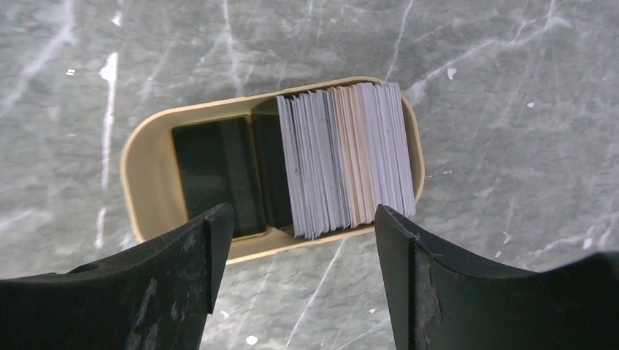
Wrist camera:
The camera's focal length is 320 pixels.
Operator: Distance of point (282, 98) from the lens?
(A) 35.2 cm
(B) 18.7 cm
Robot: (B)
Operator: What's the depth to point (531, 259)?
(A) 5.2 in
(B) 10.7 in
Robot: (B)
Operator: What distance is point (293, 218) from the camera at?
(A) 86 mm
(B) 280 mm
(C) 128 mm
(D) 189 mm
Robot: (D)
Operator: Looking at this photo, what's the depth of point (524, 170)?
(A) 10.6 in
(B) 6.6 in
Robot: (A)
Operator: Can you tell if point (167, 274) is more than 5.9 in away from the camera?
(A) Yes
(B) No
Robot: (B)
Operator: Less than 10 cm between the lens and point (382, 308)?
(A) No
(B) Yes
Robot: (A)
